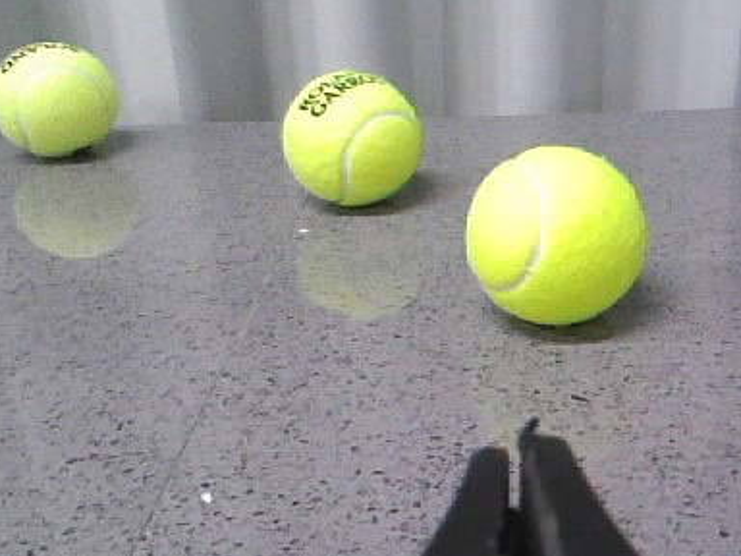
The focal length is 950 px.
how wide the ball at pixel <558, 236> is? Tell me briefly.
About 2.6 inches across.
